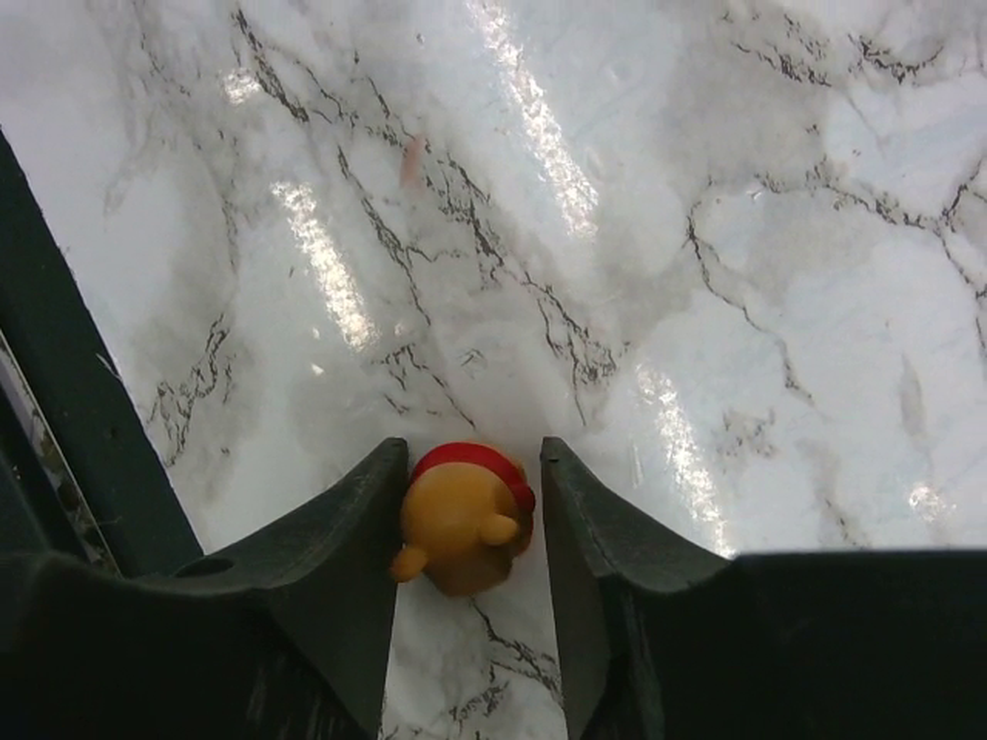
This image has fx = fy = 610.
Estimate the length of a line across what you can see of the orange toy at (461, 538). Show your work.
Physical size ≈ 3.3 cm
Edges: (448, 593), (485, 445)
Apparent size = √((485 − 448)² + (593 − 445)²) = 153 px
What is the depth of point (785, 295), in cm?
14.7
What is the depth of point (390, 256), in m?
0.149
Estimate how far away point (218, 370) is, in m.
0.154
